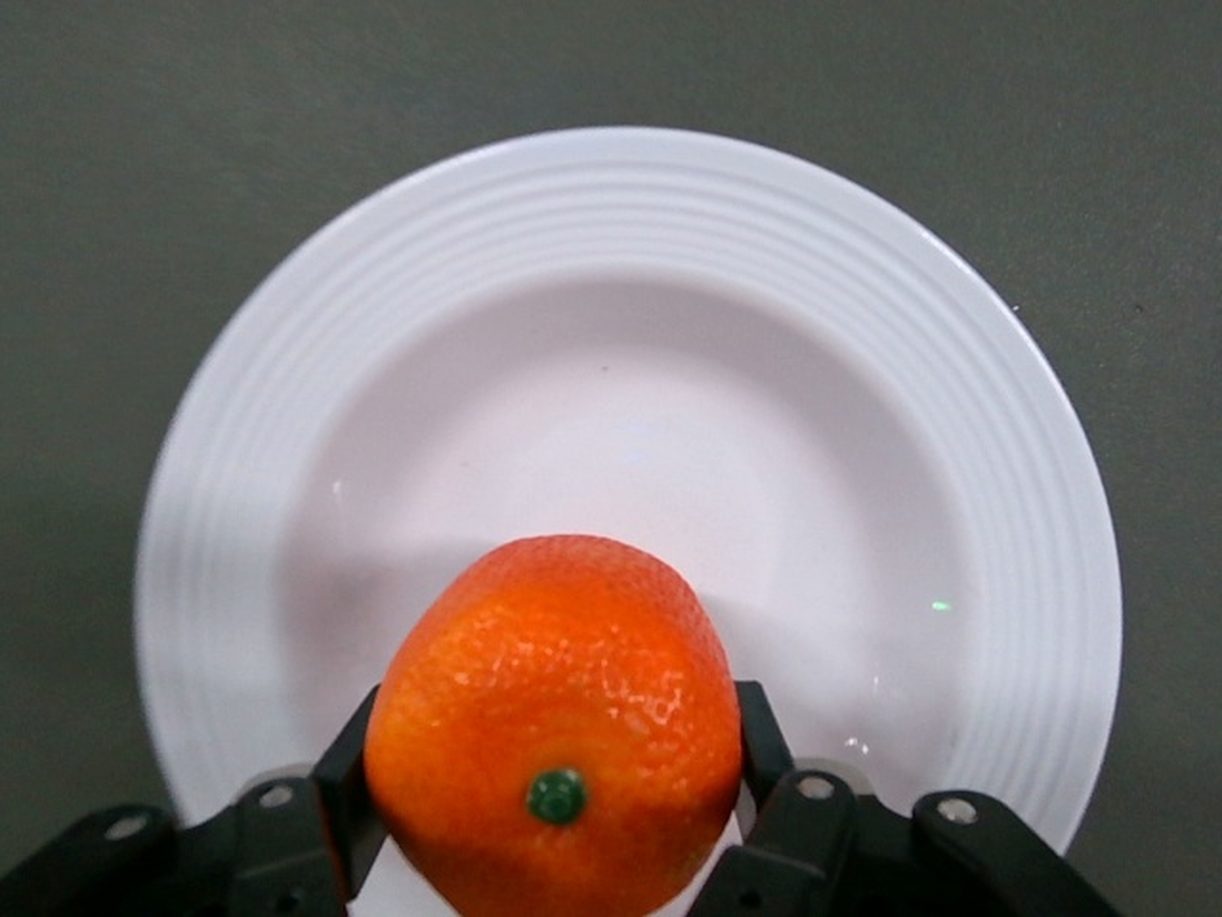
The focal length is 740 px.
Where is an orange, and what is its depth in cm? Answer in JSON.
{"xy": [554, 696], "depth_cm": 11.6}
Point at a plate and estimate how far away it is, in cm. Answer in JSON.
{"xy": [629, 363], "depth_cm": 18.2}
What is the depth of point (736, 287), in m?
0.168
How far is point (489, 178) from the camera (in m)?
0.163
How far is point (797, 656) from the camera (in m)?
0.186
